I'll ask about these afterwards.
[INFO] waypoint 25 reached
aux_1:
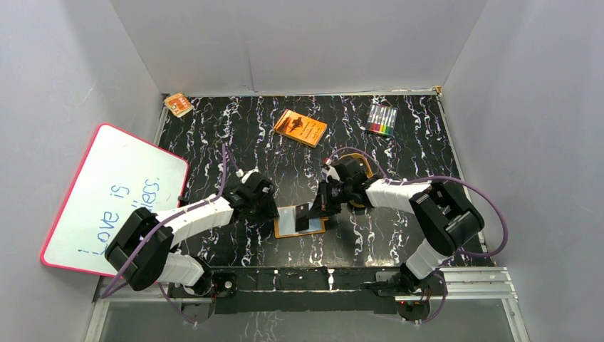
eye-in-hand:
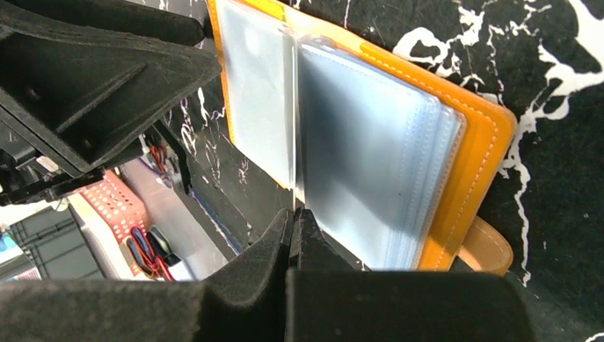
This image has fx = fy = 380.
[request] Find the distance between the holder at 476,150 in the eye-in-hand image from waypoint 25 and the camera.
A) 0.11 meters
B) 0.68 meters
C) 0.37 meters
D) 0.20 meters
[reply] A)
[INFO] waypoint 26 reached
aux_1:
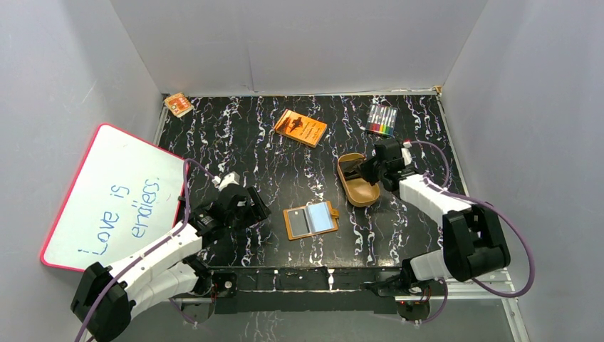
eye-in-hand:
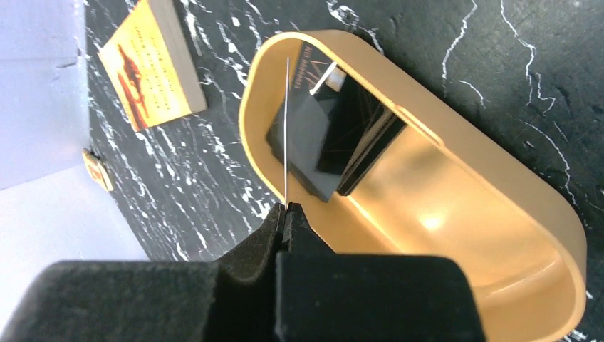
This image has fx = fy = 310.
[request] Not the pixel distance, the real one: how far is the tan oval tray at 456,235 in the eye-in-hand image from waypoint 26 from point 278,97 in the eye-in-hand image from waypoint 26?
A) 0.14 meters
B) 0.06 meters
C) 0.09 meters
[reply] A)
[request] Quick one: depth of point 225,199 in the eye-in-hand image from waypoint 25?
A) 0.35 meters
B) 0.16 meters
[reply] A)
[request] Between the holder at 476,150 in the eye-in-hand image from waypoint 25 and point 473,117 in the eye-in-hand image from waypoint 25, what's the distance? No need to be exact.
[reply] 0.01 meters
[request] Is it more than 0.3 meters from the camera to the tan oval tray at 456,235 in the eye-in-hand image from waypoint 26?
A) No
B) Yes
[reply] A)
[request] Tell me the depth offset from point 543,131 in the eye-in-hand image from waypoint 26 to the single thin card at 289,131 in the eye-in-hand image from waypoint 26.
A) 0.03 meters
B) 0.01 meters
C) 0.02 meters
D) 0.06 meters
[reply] D)
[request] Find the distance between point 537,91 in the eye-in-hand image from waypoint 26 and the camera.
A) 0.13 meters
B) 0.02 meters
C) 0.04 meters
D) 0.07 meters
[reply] A)
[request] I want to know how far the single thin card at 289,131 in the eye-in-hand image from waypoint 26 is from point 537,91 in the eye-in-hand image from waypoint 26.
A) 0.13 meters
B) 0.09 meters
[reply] A)
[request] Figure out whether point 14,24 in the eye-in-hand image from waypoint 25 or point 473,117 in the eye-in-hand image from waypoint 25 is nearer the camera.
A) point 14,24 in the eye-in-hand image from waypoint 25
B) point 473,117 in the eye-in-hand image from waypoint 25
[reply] B)
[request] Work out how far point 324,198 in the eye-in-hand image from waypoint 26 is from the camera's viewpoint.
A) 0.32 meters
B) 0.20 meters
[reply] B)
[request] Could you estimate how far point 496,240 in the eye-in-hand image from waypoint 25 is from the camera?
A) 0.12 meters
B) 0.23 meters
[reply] A)
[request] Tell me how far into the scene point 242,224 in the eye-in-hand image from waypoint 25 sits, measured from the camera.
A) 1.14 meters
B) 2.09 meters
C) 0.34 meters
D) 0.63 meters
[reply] C)
